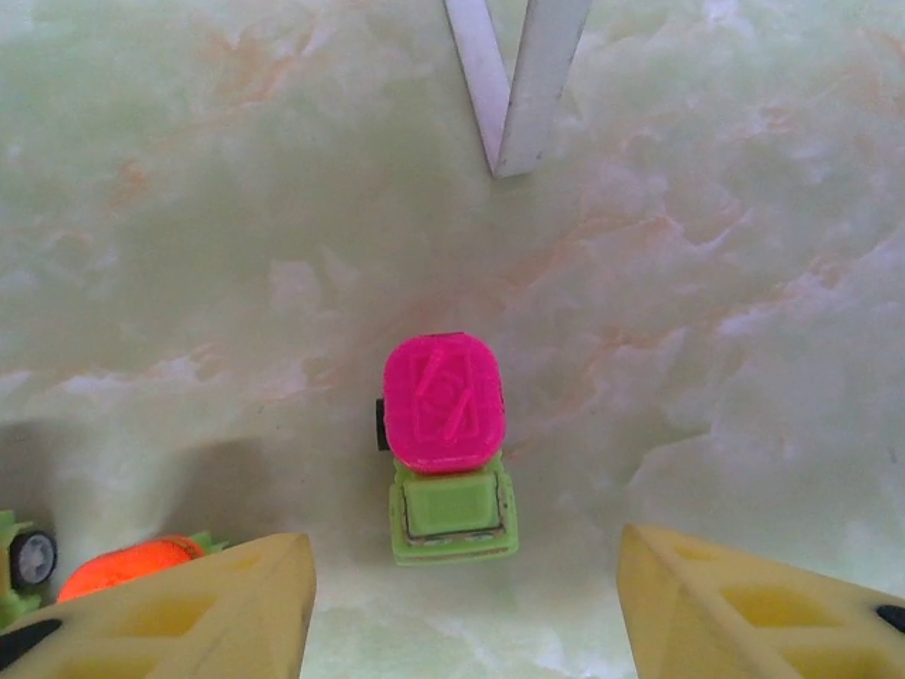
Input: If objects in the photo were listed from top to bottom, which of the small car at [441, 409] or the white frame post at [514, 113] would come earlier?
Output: the white frame post
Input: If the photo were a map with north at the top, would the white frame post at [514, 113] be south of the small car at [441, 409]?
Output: no
